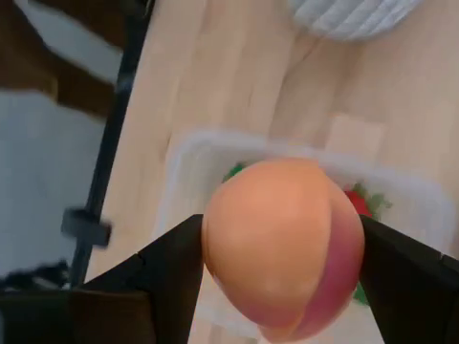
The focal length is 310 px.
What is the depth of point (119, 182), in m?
0.316
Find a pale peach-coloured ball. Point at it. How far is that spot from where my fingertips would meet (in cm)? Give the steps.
Where the fingertips would meet: pixel (285, 227), depth ~ 10.9 cm
Pale peach-coloured ball: pixel (281, 247), depth ~ 7.7 cm
Ahead = object depth - fingertip depth = 7.7 - 10.9 = -3.2 cm
Right of the fingertips ~ -0.4 cm
Down from the fingertips ~ 0.0 cm
Total distance = sqrt(ahead**2 + right**2 + down**2) = sqrt((-3.2)**2 + (-0.4)**2 + 0.0**2) = 3.2 cm
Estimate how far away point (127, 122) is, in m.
0.313
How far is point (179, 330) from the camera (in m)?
0.076
